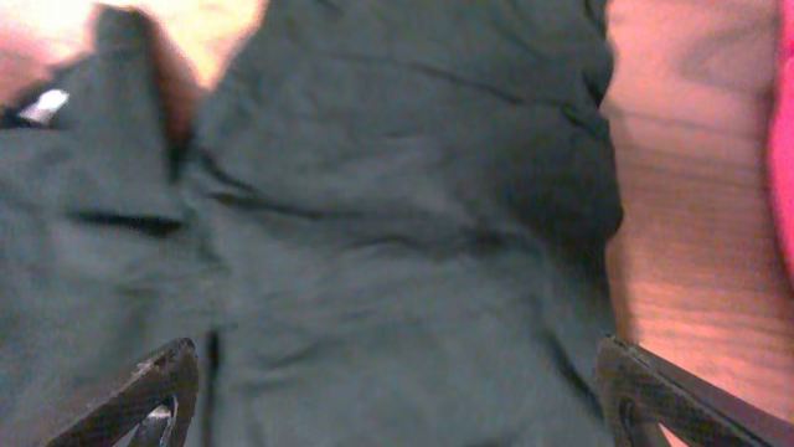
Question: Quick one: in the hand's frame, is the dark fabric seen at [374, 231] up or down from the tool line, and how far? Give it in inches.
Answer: down by 1.7

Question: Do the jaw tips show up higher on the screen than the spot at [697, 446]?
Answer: yes

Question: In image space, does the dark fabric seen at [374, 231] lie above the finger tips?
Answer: yes

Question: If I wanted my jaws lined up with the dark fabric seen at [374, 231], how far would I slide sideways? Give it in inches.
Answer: left by 0.5

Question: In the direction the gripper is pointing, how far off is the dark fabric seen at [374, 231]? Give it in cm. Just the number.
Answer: 16.4

